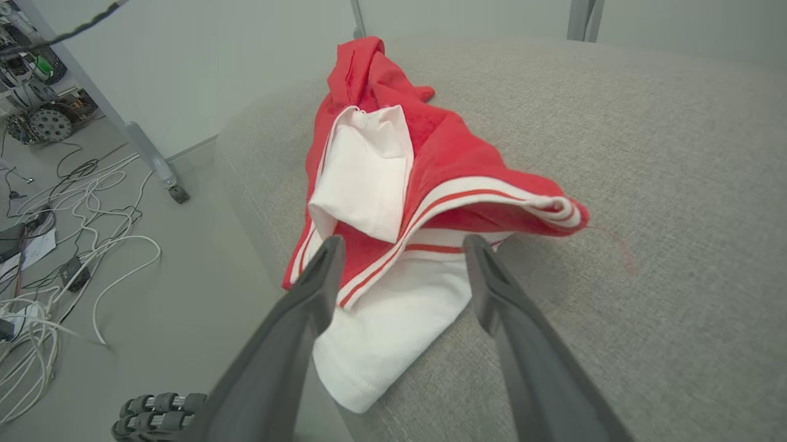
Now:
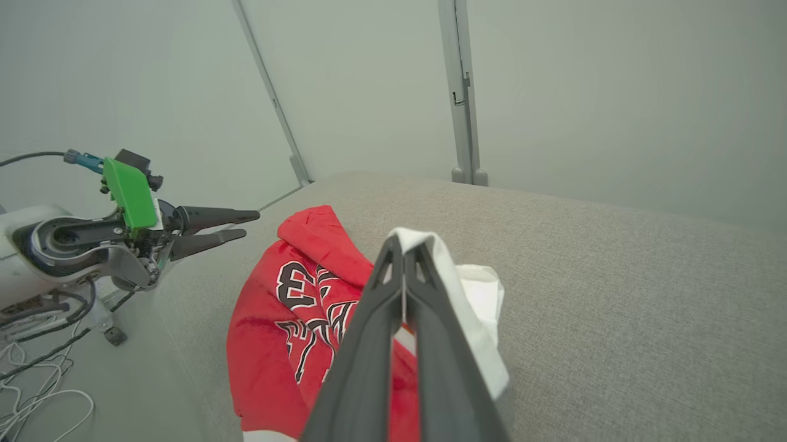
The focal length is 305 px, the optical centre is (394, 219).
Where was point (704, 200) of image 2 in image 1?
out of view
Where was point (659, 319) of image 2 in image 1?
out of view
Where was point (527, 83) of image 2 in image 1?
out of view
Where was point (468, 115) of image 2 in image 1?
out of view
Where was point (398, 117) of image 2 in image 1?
out of view
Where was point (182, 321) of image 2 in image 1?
[247, 157]
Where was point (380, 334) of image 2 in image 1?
on the gripper
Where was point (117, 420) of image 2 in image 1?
[181, 265]
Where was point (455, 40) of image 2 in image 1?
out of view
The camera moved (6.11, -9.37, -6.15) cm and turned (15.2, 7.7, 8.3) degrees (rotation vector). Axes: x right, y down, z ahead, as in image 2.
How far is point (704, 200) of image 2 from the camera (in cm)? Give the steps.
In image 1: out of view, so can't triangulate
Estimated depth ≈ 52.0 cm
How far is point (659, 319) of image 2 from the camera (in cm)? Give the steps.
In image 1: out of view, so can't triangulate
Estimated depth ≈ 23.0 cm
